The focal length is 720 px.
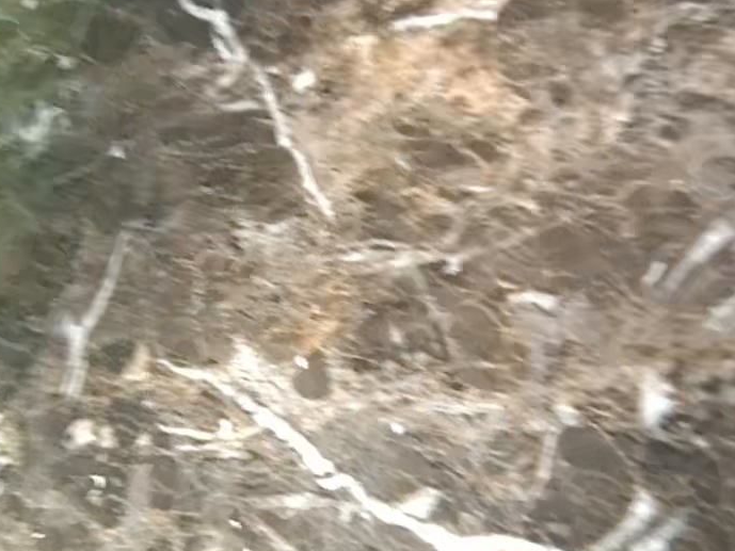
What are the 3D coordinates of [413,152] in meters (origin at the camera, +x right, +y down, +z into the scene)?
(0.018, -0.040, 0.267)

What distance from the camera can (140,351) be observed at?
0.998 ft

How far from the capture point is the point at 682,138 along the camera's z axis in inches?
8.46

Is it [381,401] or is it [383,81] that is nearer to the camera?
[381,401]

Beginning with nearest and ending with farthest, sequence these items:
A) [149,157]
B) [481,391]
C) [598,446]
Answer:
1. [598,446]
2. [481,391]
3. [149,157]

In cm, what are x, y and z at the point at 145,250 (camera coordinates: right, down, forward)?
(-9.5, -0.8, 32.4)

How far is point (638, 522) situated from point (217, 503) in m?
0.15

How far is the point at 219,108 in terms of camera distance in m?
0.33

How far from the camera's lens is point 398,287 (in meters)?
0.25

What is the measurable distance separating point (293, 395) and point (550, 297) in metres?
0.10

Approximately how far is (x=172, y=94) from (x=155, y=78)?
0.056 feet

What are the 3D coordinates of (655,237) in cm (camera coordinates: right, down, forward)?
(8.5, -1.0, 20.8)

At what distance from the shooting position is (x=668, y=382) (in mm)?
192

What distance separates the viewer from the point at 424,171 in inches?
10.27

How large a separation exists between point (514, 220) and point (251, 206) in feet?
0.38

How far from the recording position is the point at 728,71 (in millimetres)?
215

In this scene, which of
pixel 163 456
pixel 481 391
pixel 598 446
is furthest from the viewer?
pixel 163 456

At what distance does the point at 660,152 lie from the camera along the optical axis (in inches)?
8.54

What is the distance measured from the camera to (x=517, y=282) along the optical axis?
226 mm

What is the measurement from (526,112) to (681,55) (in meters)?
0.05

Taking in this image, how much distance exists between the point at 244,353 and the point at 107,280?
0.09m

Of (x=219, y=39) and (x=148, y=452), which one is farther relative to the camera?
(x=219, y=39)
